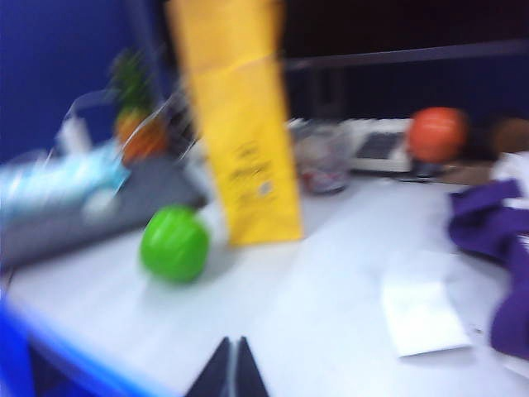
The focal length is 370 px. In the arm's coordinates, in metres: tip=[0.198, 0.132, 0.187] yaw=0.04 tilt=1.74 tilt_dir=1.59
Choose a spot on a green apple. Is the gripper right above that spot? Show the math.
Green apple: pixel (175, 241)
Where the gripper would land: below the picture
Error right in the picture ≈ -0.108 m
Error up in the picture ≈ 0.270 m
Picture right, in the arm's axes = (cos(yaw), sin(yaw)) = (cos(0.04), sin(0.04)) = (0.999, 0.040)
Picture up, in the arm's axes = (-sin(yaw), cos(yaw)) = (-0.040, 0.999)
Move = error right × picture right + error up × picture up = -0.108 × (0.999, 0.040) + 0.270 × (-0.040, 0.999) = (-0.119, 0.265) m
Goal = tip + move = (0.198, 0.132) + (-0.119, 0.265) = (0.079, 0.397) m
Length of the move = √((-0.119)² + 0.265²) = 0.290 m
Lined up (within 0.02 m)? 0.290 ≥ 0.02, so no
